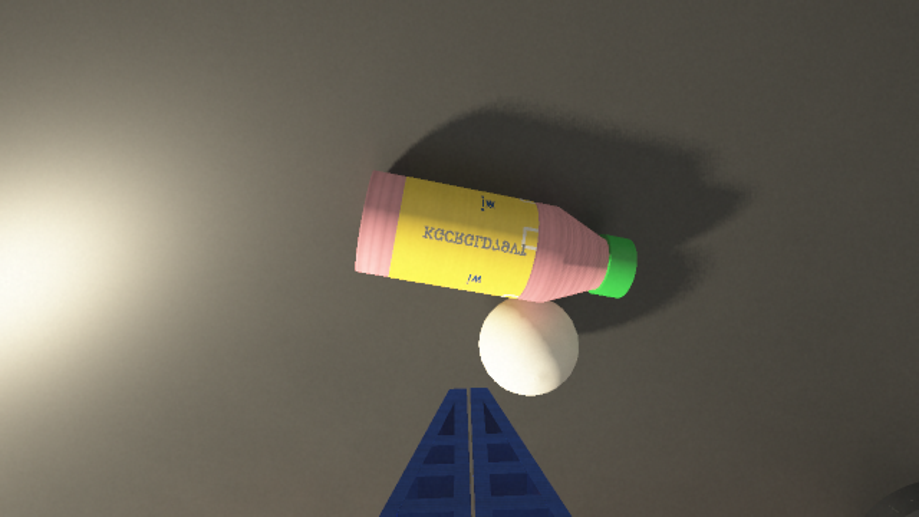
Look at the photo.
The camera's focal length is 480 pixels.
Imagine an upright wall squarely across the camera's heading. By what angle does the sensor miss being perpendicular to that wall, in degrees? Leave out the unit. 29
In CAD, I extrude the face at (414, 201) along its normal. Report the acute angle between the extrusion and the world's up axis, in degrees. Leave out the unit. 57
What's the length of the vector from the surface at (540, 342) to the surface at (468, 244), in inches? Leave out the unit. 2.5
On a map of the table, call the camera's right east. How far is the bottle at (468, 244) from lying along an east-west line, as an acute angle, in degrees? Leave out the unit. 12
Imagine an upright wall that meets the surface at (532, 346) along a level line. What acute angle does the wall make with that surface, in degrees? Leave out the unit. 53
